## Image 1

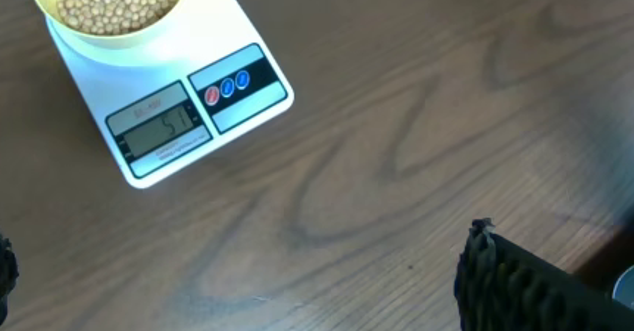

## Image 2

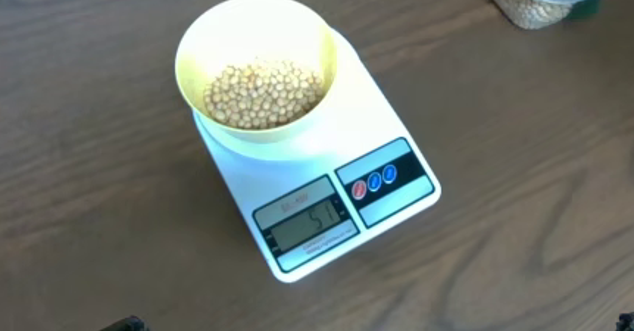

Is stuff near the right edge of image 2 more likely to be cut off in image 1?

no

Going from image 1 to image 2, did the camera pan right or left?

left

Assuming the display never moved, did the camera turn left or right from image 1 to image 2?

left

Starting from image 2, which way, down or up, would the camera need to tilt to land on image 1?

down

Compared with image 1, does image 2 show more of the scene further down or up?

up

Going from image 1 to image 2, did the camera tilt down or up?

up

